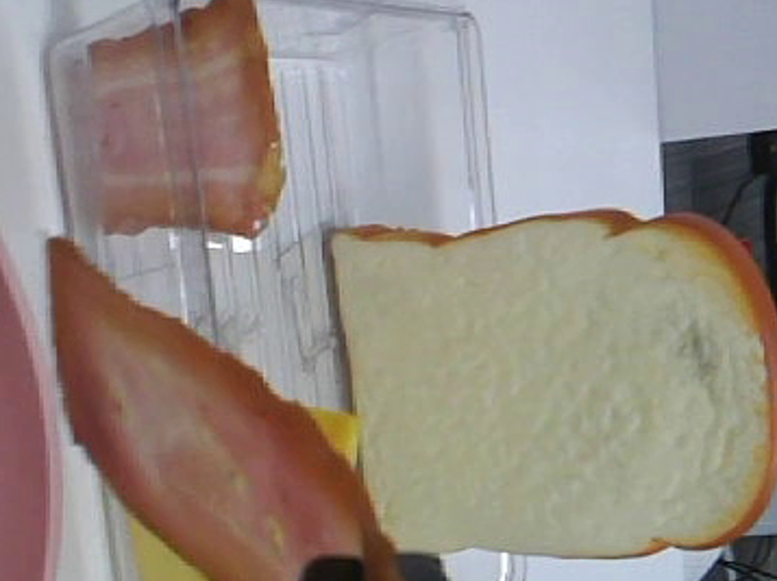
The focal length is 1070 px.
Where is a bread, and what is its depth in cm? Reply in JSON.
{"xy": [571, 377], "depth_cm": 31.3}
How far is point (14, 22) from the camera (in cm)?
25.6
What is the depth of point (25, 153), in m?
0.258
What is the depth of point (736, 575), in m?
2.767
